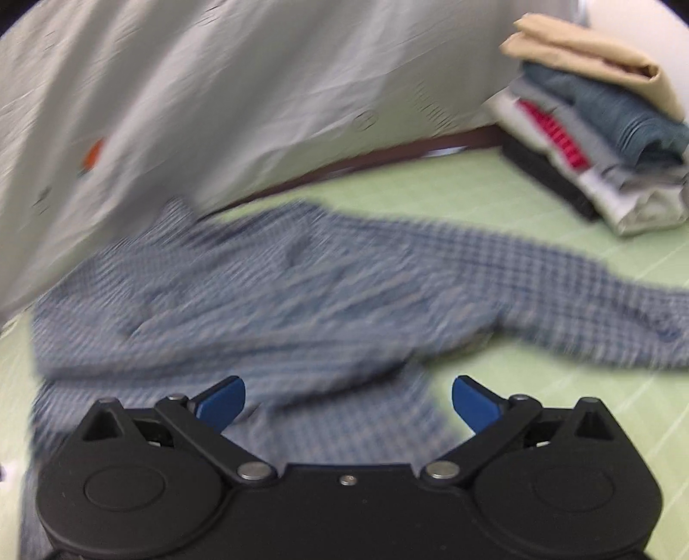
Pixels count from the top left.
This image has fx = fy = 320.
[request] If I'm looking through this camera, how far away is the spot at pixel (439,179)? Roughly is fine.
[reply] About 43 centimeters
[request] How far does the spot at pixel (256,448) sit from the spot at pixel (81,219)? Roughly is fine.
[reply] About 47 centimeters
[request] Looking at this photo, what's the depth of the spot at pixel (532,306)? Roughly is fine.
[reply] About 22 centimeters
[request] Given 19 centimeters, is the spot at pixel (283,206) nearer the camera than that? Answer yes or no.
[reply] No
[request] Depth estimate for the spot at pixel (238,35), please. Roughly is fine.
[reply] About 29 centimeters
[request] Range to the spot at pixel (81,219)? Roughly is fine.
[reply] About 37 centimeters
